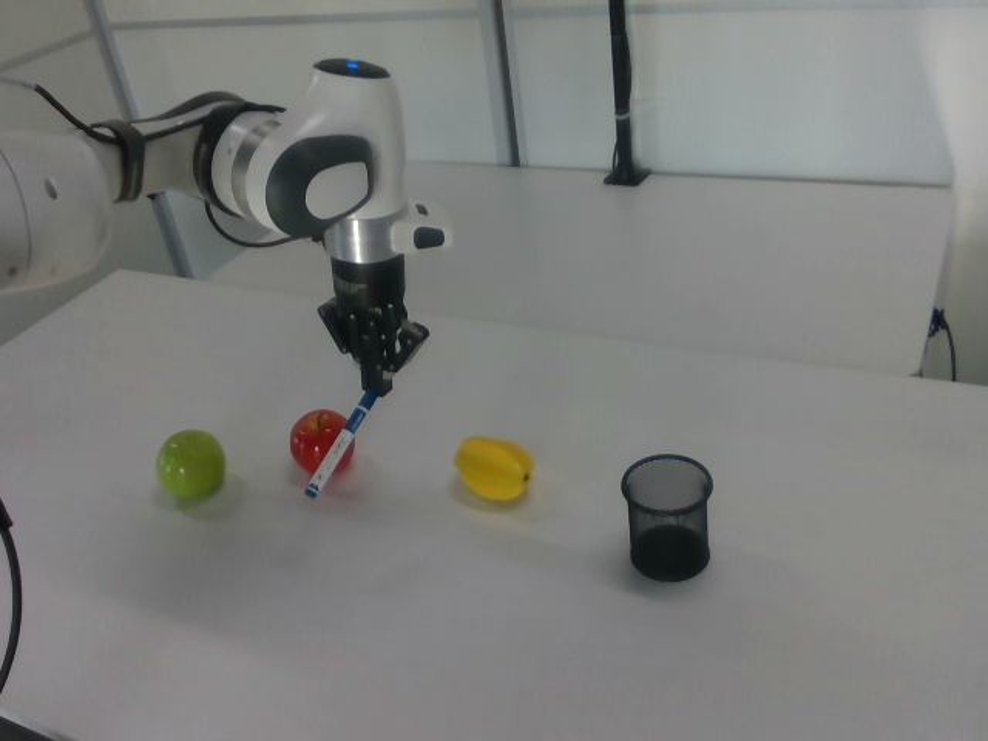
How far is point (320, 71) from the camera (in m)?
0.837
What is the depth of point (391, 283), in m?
0.955
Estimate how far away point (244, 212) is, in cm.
83.7
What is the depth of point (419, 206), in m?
0.952
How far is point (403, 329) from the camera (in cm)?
98.4
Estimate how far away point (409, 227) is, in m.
0.922
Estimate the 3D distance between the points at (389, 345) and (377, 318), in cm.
4.3
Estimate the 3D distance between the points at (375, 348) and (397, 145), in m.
0.226
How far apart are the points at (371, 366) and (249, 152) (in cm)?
31.5
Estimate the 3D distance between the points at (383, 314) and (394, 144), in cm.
18.6
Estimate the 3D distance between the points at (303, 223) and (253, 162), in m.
0.065
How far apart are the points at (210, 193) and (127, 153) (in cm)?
8.6
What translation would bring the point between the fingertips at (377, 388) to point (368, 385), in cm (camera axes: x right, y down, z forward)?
-1.0, -0.4, -0.5
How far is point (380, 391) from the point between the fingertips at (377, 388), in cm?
1.8
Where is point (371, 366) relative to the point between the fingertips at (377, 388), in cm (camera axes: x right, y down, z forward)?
-0.6, -2.4, -1.1
